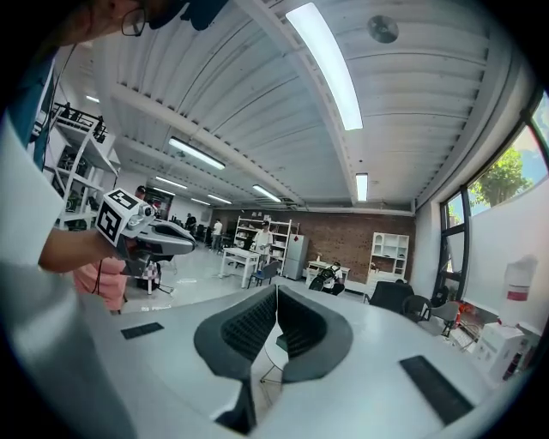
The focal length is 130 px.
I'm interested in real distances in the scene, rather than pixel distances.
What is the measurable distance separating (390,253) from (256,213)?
800.6 centimetres

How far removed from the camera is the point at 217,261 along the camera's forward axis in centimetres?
692.3

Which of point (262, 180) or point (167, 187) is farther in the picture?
point (167, 187)

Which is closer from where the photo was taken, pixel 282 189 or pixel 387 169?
pixel 387 169

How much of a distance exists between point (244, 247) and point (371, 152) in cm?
663.6

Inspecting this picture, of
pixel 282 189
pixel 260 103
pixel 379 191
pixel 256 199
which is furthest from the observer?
pixel 256 199

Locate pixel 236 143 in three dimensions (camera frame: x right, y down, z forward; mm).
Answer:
(-1157, -2380, 3540)

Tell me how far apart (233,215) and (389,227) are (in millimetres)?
10260

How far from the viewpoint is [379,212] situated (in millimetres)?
4983

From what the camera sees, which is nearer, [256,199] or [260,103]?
[260,103]

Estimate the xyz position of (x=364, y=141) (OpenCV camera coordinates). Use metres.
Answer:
(2.081, -1.857, 2.357)

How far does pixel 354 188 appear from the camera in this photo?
4485mm

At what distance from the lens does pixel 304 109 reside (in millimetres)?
2058

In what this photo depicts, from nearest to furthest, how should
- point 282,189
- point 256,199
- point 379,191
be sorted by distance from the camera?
point 379,191
point 282,189
point 256,199

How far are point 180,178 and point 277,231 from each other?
24.372 ft

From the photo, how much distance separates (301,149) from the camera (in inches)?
131.18

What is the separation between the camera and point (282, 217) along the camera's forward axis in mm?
8607

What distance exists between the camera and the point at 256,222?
350.14 inches

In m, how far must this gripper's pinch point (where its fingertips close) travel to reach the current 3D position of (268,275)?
4.385

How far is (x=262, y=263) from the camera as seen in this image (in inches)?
217.81

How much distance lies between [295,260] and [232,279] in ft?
10.593

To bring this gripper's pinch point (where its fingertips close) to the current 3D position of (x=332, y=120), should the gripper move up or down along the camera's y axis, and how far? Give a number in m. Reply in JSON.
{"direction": "up", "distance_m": 1.813}

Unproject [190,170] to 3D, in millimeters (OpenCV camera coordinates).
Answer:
(-4404, -2676, 5838)

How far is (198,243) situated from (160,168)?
6.040 metres

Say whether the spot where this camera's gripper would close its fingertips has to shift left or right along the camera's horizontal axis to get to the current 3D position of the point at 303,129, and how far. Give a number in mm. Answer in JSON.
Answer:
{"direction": "right", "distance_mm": 680}

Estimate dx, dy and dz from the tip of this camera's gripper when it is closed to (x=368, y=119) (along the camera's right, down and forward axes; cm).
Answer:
(183.8, -202.9, 168.5)

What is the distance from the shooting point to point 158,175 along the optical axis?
6.626 meters
